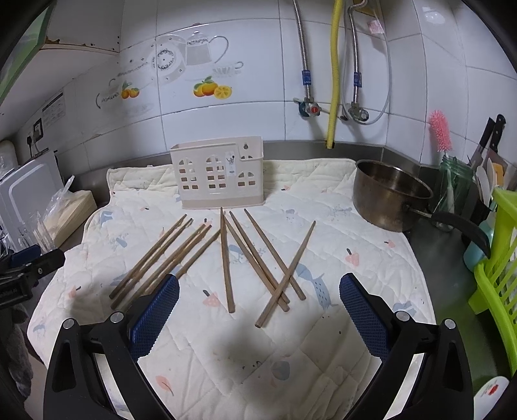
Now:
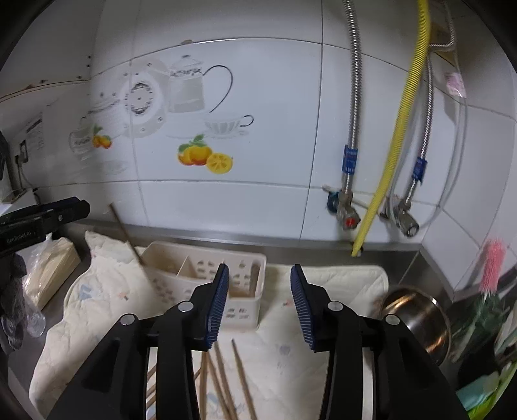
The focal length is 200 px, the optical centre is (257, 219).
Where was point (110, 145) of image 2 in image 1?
[138, 94]
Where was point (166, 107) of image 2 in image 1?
[184, 62]
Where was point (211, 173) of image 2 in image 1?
[217, 99]
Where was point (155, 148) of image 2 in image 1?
[176, 89]
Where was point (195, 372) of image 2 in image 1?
[215, 233]
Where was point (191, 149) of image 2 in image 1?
[203, 86]
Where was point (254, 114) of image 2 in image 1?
[243, 61]
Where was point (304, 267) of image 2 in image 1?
[292, 160]
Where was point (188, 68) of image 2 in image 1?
[199, 39]
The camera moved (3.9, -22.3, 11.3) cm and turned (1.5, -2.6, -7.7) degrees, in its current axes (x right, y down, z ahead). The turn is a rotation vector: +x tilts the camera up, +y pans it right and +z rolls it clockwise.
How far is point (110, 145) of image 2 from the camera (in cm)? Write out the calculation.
Same point in image 1: (138, 94)
Lens distortion: too large to triangulate
Depth ≈ 30.5 cm
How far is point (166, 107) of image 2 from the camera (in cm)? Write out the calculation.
Same point in image 1: (184, 62)
Lens distortion: too large to triangulate
Depth ≈ 27.1 cm
